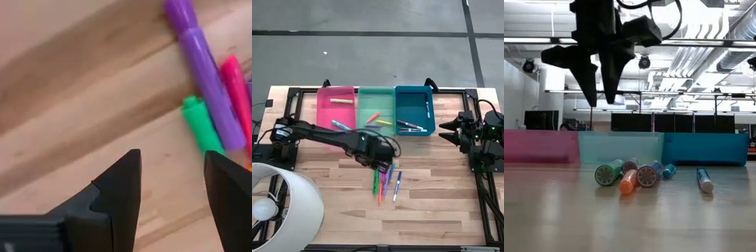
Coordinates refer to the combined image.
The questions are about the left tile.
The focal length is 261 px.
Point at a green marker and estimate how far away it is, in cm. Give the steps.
Pixel: (202, 124)
Endpoints: (191, 131), (211, 123)
Apparent span = √((211 - 191)² + (131 - 123)²) = 22 px
True span ≈ 1.5 cm
Distance from the camera = focal length · true span / apparent span = 261 · 1.5 / 22 = 17.8 cm
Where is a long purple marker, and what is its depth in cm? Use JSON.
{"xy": [202, 67], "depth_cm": 18.0}
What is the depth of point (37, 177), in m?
0.207
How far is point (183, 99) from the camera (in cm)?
19.8
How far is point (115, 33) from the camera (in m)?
0.183
